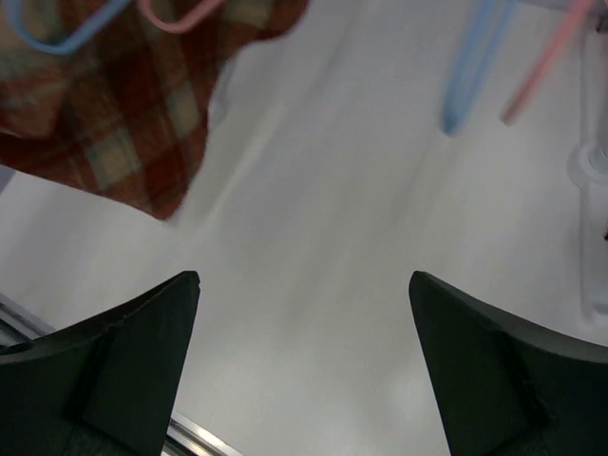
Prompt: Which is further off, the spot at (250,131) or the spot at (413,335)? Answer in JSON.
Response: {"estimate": "spot at (250,131)"}

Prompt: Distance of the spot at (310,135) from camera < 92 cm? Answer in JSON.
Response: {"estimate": true}

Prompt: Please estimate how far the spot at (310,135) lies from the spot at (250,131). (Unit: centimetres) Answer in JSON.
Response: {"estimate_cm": 9.0}

